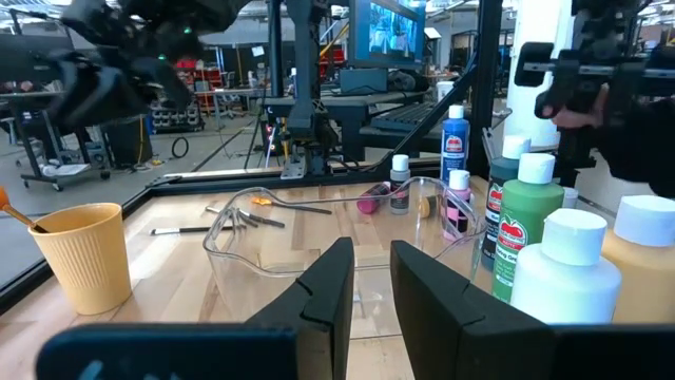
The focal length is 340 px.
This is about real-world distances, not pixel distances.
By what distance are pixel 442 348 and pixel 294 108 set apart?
0.631 m

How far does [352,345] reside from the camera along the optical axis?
266 mm

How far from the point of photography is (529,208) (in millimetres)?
297

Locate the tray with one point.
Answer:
[244, 253]

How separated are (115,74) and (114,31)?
42mm

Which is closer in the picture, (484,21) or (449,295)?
(449,295)

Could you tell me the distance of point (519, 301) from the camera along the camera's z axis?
202 mm

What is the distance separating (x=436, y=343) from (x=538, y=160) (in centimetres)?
28.7

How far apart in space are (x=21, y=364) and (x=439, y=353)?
0.347 m

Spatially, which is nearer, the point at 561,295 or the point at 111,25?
the point at 561,295

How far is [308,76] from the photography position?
0.637 meters

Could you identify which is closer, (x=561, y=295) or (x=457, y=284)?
(x=457, y=284)

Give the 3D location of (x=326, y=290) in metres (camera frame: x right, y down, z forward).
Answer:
(-0.003, 0.020, 0.071)

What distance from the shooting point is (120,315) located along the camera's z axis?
319 millimetres

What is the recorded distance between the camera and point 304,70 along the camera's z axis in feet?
2.082

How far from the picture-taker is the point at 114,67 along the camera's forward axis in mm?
346

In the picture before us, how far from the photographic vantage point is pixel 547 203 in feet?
0.962

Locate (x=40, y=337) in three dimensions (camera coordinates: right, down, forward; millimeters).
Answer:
(-255, 122, 287)
